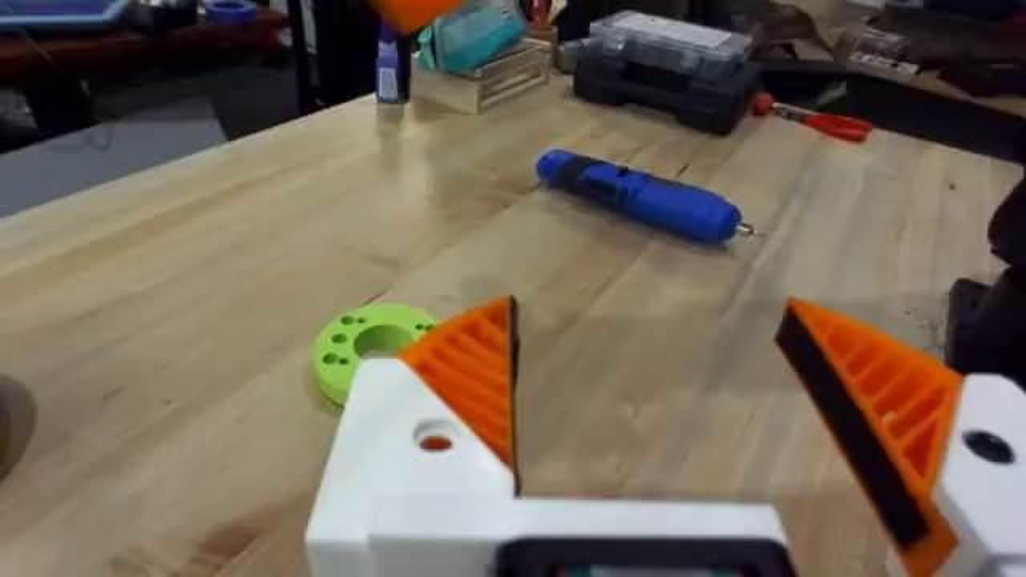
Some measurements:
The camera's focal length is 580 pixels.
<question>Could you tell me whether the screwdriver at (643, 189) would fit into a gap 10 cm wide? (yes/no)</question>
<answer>Yes</answer>
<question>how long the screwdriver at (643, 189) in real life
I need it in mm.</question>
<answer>About 223 mm</answer>
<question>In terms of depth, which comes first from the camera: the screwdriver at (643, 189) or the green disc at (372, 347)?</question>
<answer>The green disc</answer>
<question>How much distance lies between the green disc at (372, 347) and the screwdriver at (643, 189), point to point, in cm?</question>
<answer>About 29.8 cm</answer>
